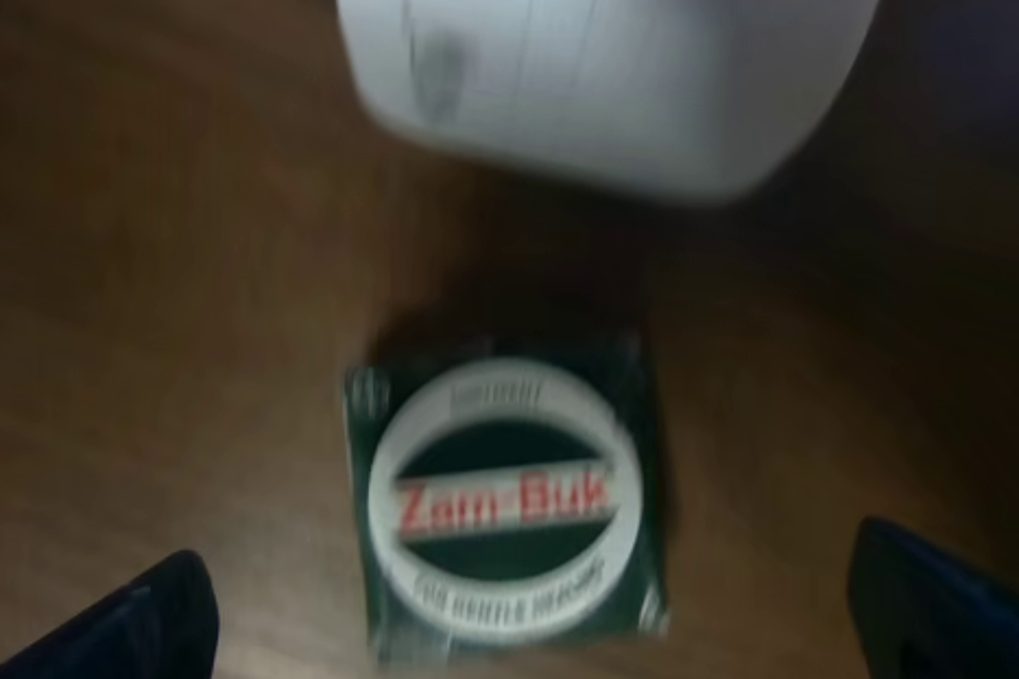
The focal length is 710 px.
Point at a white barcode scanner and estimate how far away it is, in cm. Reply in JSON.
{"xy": [631, 68], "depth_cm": 12.0}
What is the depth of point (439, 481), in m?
0.14
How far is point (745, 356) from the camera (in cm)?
17.6
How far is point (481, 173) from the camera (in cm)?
17.4
